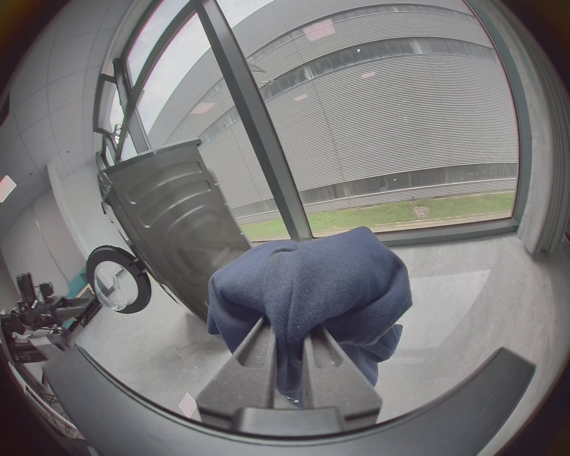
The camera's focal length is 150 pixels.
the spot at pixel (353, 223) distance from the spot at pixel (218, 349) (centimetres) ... 101.0
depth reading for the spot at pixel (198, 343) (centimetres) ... 64.1
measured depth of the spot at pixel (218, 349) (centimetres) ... 59.1
